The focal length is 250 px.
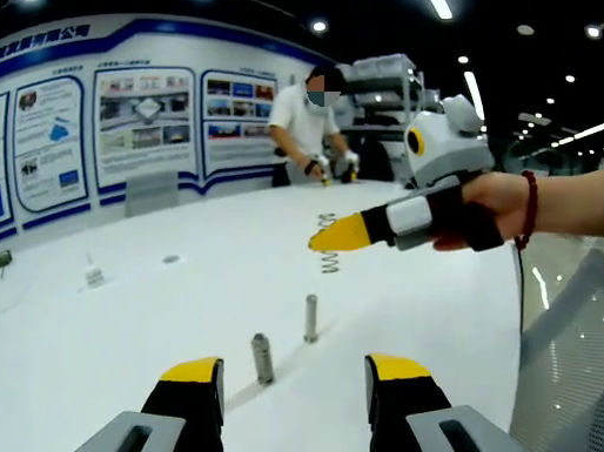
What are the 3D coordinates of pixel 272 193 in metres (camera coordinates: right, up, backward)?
(-0.151, 0.168, -1.251)

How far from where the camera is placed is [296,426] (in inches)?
6.08

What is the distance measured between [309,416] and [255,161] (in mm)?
2705

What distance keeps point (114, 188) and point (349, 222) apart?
215.8cm

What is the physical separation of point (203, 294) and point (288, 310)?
5.41 inches

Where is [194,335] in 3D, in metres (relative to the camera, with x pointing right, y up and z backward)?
(-0.130, -0.132, -0.262)

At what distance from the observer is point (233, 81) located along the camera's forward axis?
221.2 centimetres

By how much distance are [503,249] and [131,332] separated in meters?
0.82

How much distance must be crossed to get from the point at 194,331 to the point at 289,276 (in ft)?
0.62

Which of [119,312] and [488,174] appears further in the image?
[119,312]

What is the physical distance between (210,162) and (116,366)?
2.33 m

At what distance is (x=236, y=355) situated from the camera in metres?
0.24

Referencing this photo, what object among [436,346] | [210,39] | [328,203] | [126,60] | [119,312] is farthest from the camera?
[210,39]

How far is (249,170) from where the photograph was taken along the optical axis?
8.677 feet

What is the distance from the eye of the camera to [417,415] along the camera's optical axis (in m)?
0.05

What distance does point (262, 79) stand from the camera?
8.060ft

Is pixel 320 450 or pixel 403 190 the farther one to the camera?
pixel 403 190

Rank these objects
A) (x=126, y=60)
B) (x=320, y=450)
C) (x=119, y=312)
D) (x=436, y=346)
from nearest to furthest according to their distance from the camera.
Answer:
(x=320, y=450)
(x=436, y=346)
(x=119, y=312)
(x=126, y=60)

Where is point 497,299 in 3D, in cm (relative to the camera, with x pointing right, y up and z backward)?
(32.6, -11.4, -30.4)

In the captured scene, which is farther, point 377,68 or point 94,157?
point 377,68

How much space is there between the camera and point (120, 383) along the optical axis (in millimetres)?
167

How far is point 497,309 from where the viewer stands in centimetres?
28.1

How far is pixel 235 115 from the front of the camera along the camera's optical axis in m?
2.35
